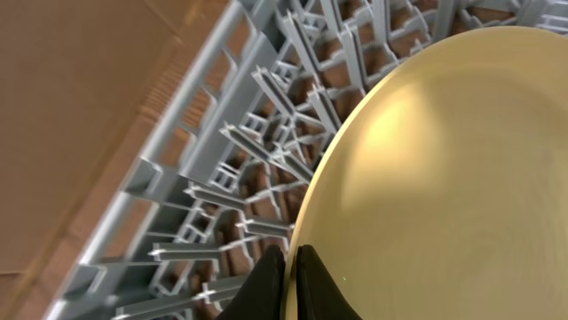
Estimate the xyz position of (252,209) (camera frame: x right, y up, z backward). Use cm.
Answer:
(-3.3, -5.1, -30.0)

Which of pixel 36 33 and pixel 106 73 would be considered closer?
pixel 36 33

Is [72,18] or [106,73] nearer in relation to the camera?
[72,18]

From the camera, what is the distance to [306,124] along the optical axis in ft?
0.982

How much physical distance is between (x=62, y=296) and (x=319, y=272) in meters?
0.262

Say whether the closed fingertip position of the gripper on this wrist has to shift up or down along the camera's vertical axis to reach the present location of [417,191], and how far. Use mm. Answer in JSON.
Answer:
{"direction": "up", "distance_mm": 20}

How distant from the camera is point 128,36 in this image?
36.8 centimetres

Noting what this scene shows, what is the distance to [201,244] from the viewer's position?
10.76 inches

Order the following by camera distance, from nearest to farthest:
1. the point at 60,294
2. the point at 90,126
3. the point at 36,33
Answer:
the point at 60,294, the point at 36,33, the point at 90,126

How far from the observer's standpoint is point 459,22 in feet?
0.894

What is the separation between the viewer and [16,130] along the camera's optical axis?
1.022ft

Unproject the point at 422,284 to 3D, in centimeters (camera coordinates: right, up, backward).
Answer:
(5.9, -5.3, -12.1)

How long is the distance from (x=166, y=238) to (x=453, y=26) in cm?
35.8

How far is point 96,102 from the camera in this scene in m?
0.369

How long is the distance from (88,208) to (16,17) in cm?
23.3

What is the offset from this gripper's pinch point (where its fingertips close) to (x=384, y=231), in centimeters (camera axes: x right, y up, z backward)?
(4.2, 0.4, -2.3)

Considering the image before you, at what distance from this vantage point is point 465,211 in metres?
0.128

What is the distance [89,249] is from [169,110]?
0.435 ft

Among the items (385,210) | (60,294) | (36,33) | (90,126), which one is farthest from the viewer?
(90,126)

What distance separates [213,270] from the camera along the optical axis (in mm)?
296

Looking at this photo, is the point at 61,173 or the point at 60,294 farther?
the point at 61,173

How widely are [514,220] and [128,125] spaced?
0.436 meters

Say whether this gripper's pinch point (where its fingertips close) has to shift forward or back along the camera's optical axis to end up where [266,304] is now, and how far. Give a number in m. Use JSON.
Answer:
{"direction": "back", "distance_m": 0.036}

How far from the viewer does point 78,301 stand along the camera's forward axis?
0.786 feet

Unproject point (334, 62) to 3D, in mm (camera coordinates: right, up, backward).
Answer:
(53, 104, -307)

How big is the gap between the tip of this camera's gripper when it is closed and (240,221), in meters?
0.212

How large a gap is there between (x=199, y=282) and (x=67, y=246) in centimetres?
21.7
